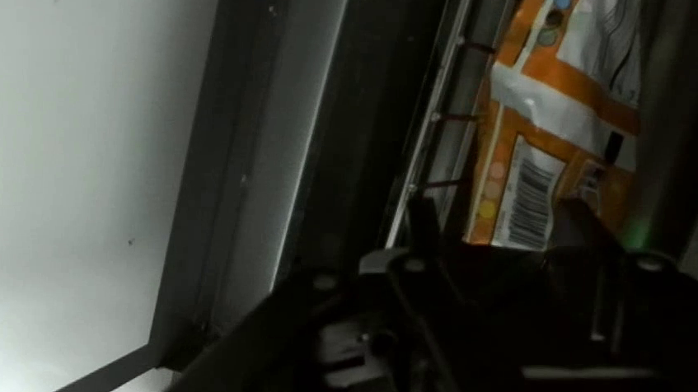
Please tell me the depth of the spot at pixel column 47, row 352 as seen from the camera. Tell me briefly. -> That's 6.6 inches.
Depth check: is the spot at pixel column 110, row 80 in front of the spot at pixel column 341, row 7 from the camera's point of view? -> Yes
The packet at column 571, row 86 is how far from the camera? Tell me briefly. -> About 7.6 inches from the camera.
